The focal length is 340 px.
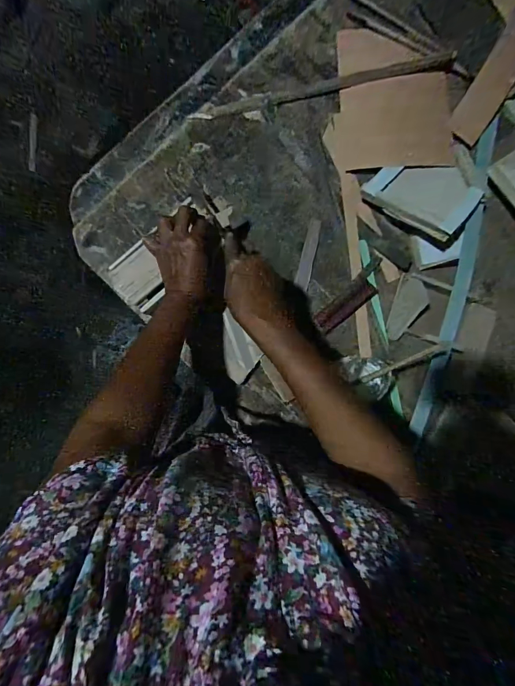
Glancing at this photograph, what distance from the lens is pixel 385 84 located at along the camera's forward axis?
23.26 inches

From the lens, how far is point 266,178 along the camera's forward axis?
56.3 cm

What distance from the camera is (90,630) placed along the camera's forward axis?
0.140 metres

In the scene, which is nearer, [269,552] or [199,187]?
[269,552]

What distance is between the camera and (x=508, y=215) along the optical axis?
1.891ft

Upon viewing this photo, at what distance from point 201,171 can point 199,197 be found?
0.044m

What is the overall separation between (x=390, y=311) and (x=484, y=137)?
12.58 inches

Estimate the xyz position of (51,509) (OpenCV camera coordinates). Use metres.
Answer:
(-0.131, 0.106, 0.202)

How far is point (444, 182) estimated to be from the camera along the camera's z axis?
58.3cm

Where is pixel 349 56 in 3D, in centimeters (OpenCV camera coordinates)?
(14.1, -44.6, 58.5)

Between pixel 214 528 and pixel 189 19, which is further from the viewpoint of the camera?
pixel 189 19

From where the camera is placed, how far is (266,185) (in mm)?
564

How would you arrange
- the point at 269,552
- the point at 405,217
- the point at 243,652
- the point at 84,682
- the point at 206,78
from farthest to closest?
the point at 206,78 > the point at 405,217 > the point at 269,552 > the point at 243,652 > the point at 84,682

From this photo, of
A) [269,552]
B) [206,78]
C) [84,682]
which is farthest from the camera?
[206,78]

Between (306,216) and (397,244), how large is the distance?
0.150 m

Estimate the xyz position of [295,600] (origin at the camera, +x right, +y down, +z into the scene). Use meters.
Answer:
(0.020, 0.139, 0.177)

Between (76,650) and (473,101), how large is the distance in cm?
79.4

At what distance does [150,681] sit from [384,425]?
1.669ft

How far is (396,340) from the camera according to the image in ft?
1.824

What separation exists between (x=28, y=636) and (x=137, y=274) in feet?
1.300

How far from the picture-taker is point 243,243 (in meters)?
0.534

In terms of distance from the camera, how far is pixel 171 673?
13.4 cm

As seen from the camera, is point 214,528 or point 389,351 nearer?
point 214,528
